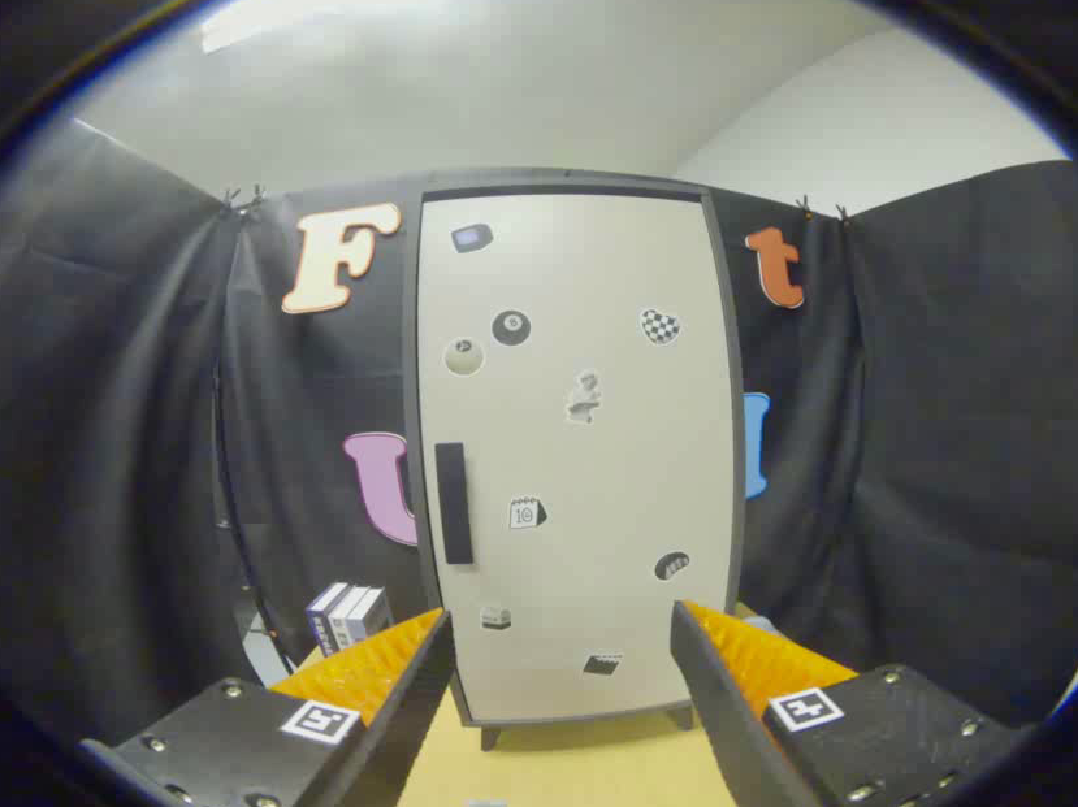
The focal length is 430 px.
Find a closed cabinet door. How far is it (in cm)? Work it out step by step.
Pixel: (578, 456)
Endpoints: (422, 458), (739, 447)
Size in pixels = √((739 - 422)² + (458 - 447)²) = 317 px
Physical size ≈ 34.3 cm
Depth = focal length × physical size / size in pixels = 430 × 34.3 / 317 = 46.5 cm
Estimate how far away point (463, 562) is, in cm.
42.5
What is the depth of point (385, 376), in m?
0.839
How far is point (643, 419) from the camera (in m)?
0.437
